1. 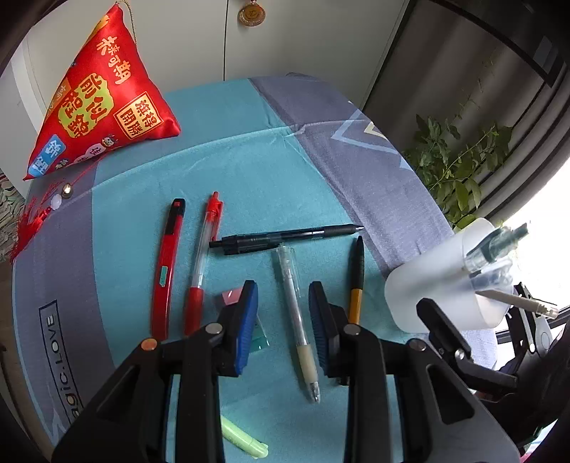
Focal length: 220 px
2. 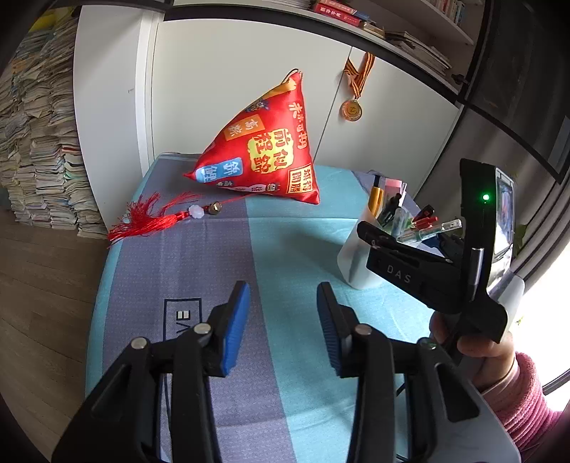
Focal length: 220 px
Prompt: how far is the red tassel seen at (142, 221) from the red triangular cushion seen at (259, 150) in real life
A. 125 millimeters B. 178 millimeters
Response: B

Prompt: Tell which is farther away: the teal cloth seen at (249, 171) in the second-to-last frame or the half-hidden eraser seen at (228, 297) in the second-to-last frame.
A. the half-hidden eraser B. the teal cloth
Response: B

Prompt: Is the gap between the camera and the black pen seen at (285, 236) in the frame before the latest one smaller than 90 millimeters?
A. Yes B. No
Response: B

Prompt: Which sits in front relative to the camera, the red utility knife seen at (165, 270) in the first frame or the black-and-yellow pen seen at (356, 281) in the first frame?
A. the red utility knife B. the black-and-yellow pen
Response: A

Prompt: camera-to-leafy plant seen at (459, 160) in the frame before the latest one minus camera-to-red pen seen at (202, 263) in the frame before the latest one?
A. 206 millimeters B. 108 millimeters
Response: A

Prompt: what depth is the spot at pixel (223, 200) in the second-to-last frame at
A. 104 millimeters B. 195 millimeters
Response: B

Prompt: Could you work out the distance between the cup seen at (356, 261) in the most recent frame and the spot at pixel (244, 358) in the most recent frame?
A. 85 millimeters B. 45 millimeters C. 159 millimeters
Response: C

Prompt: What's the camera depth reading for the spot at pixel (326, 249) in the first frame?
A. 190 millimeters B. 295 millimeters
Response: A

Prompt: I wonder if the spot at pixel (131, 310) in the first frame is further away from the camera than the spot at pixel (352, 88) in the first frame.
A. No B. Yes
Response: A

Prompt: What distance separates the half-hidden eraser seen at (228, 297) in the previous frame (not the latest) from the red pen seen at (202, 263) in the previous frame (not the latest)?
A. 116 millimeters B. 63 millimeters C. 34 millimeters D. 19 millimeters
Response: C

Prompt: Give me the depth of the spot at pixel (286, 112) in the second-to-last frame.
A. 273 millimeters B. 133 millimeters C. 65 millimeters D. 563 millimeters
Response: A

